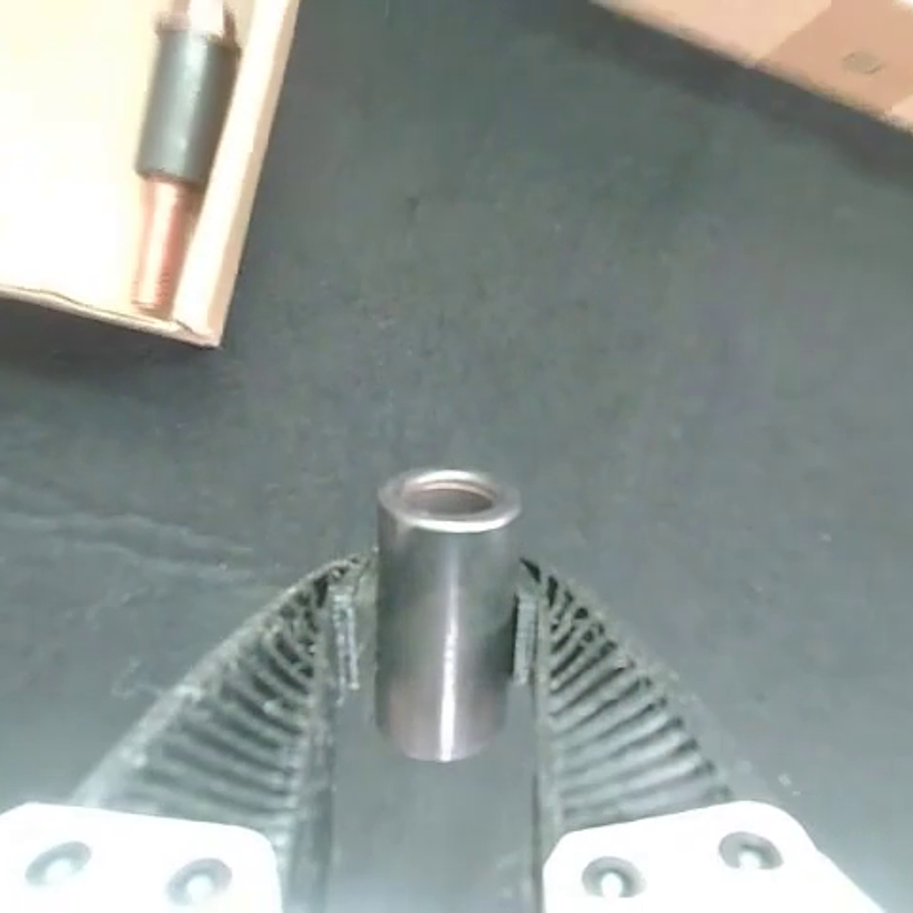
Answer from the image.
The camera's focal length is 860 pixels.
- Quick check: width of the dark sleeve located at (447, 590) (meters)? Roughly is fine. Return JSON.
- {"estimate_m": 0.02}
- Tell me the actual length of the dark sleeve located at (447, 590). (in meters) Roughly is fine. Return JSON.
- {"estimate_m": 0.04}
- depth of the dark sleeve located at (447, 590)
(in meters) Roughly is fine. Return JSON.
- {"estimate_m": 0.11}
